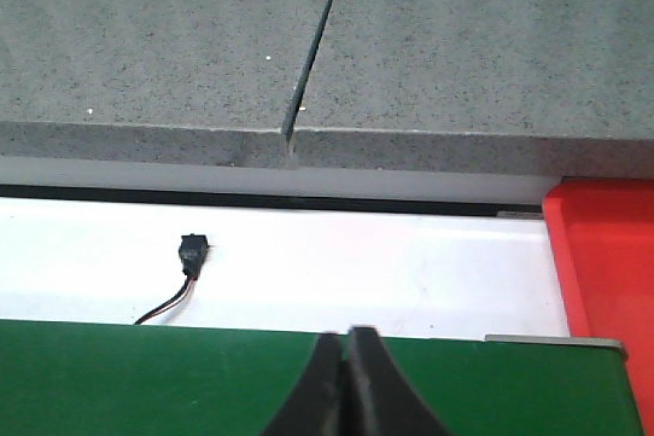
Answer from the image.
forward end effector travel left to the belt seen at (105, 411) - 17.1 centimetres.
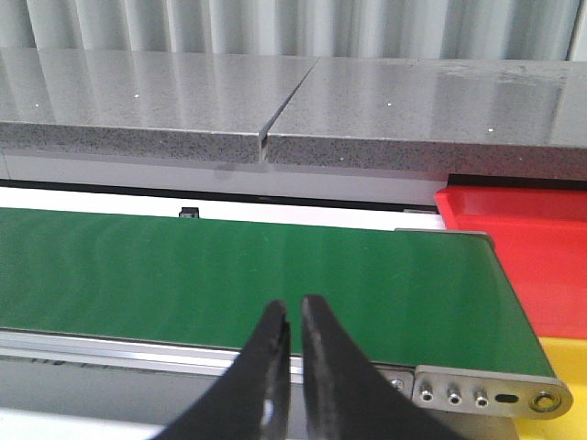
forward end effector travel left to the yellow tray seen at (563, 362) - 16.7 centimetres.
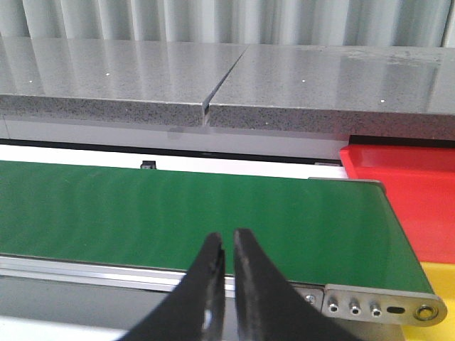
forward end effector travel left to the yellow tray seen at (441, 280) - 16.6 centimetres.
